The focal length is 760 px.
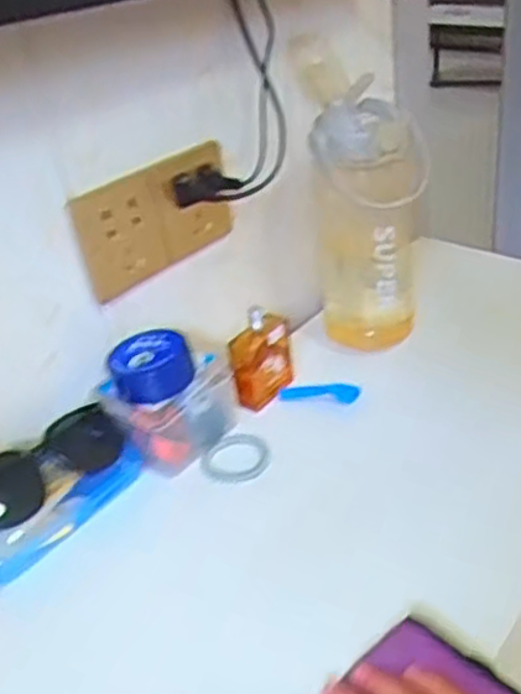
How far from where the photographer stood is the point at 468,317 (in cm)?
92.6

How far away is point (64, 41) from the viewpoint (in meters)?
0.604

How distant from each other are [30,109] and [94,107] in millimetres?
66

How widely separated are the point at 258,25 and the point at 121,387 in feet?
1.135

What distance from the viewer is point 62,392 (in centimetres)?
67.2

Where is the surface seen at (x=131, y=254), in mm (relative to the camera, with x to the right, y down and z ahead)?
(-108, -78, 686)

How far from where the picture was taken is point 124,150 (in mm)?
684

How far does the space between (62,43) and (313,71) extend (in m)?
0.272

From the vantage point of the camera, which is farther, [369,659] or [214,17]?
[214,17]

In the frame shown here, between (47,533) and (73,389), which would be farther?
(73,389)

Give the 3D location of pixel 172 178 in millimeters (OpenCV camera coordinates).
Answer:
(-74, -148, 706)

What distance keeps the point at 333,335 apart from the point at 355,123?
0.743 ft

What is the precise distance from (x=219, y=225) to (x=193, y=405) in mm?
182

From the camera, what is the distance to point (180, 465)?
66.5cm

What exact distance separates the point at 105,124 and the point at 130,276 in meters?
0.124

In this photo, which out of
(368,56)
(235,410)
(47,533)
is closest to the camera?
(47,533)

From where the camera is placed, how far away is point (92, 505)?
2.064 feet

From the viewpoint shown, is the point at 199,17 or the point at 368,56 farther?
the point at 368,56

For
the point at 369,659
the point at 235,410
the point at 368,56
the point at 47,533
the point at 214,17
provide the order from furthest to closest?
the point at 368,56, the point at 235,410, the point at 214,17, the point at 47,533, the point at 369,659

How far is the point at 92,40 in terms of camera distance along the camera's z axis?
621mm

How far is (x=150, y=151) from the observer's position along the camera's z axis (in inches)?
27.69

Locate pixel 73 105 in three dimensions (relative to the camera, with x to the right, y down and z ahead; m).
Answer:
(-0.140, -0.184, 0.628)

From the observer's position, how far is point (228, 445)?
69.6 centimetres
